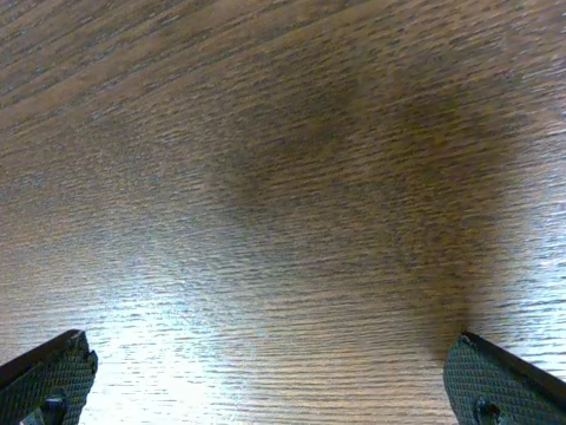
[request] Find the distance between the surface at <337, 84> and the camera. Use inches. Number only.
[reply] 3.5
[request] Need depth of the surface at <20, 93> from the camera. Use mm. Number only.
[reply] 119
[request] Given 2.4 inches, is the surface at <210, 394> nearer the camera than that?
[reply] No
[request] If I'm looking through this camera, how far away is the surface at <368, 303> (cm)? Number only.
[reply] 10.2
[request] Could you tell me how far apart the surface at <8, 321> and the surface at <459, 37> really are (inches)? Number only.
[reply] 7.5
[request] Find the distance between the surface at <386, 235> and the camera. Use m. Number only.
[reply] 0.096
